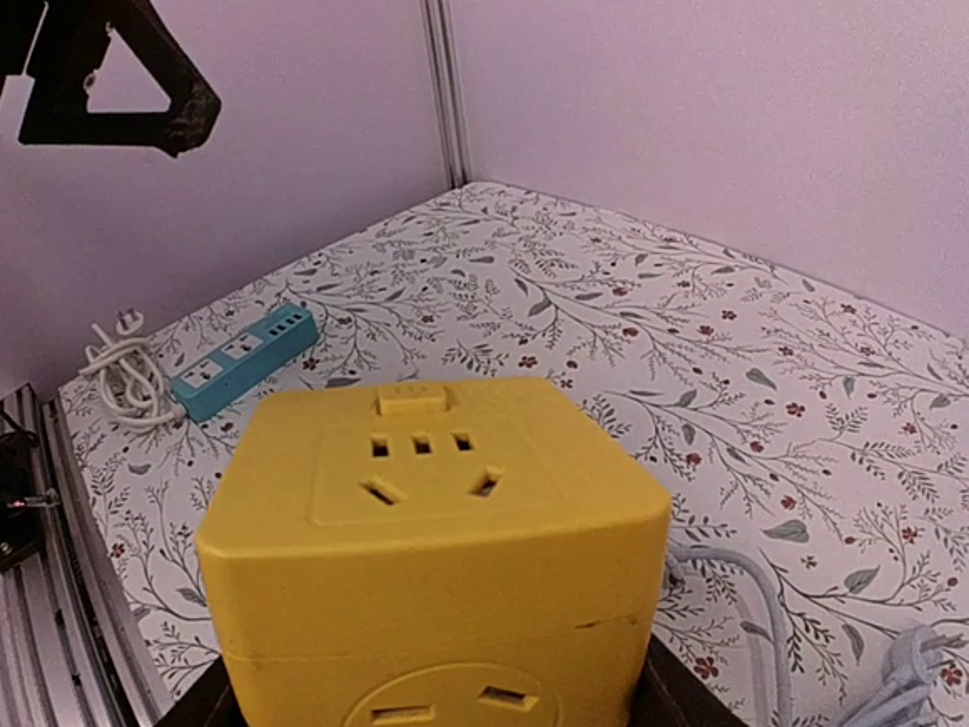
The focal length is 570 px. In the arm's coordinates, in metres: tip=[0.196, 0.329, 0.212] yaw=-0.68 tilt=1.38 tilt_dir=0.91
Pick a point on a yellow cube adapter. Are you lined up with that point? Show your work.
Yellow cube adapter: pixel (431, 557)
Going straight down, the gripper lands at: (442, 656)
Offset right in the picture ≈ 0.006 m
Offset up in the picture ≈ -0.008 m (as if seen from straight overhead; perspective puts the point's pixel above the landing spot)
Picture right, in the arm's axes = (cos(yaw), sin(yaw)) = (cos(-0.68), sin(-0.68)) = (0.778, -0.629)
Picture up, in the arm's axes = (-sin(yaw), cos(yaw)) = (0.629, 0.778)
Move = offset right · picture right + offset up · picture up = 0.006 · (0.778, -0.629) + (-0.008) · (0.629, 0.778) = (0.000, -0.010) m
Goal = tip + move = (0.196, 0.329) + (0.000, -0.010) = (0.196, 0.319) m
Length of the move = √(0.000² + (-0.010)²) = 0.010 m
Lined up (within 0.02 m)? 0.010 < 0.02, so yes
